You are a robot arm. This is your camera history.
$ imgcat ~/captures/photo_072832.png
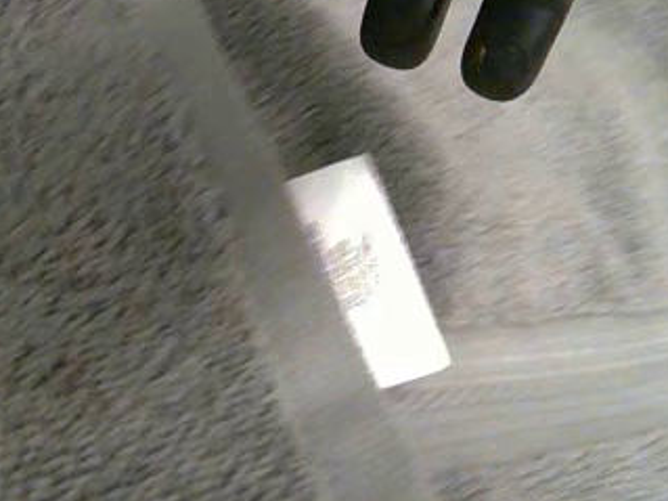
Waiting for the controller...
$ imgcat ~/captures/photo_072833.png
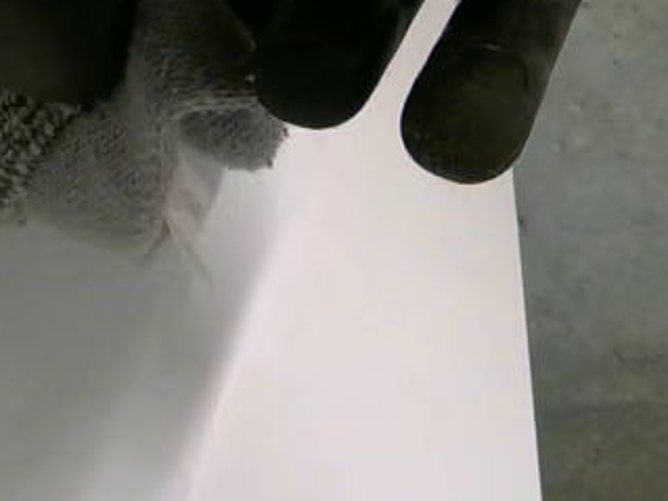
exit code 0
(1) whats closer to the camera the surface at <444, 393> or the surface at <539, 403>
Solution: the surface at <444, 393>
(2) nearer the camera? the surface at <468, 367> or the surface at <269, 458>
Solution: the surface at <269, 458>
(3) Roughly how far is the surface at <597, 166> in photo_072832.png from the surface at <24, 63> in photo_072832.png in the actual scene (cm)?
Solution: 18.3 centimetres
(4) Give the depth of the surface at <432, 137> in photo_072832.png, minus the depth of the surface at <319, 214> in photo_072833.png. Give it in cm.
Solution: -6.6 centimetres
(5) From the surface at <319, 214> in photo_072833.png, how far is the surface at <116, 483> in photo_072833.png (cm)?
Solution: 13.6 centimetres
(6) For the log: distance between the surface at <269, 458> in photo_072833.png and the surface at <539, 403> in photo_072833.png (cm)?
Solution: 72.1 centimetres
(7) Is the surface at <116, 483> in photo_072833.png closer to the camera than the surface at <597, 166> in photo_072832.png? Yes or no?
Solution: yes
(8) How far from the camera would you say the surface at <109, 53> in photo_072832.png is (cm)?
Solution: 16.2 centimetres
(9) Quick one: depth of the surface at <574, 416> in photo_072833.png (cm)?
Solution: 88.7 centimetres
